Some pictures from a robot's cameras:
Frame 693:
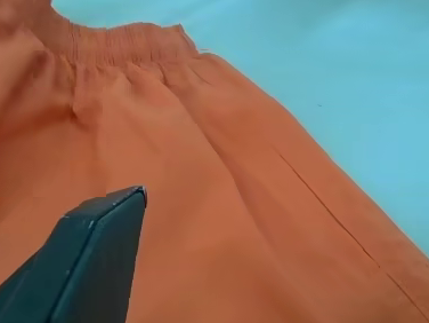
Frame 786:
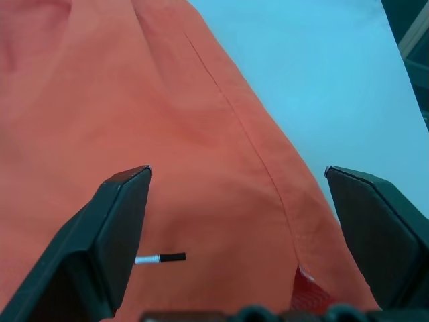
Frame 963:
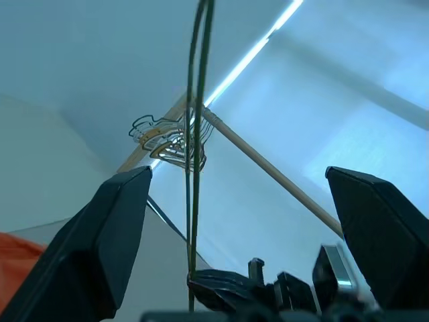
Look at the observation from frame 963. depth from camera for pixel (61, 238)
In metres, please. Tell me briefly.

Roughly 0.062 meters from the viewpoint.

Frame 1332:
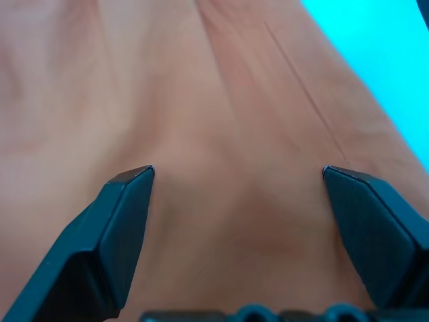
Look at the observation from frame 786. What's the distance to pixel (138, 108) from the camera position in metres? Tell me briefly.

Looks like 0.148 meters.

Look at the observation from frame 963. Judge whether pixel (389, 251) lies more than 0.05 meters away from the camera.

Yes.

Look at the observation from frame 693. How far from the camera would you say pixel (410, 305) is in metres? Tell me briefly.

0.157 meters.

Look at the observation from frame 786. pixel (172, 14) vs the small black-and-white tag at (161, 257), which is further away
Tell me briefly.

I'd go with pixel (172, 14).

